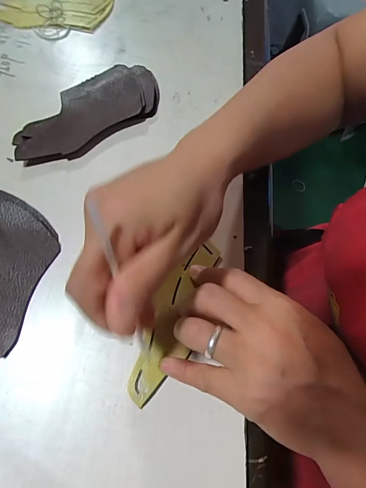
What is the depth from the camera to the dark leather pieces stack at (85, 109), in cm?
31.8
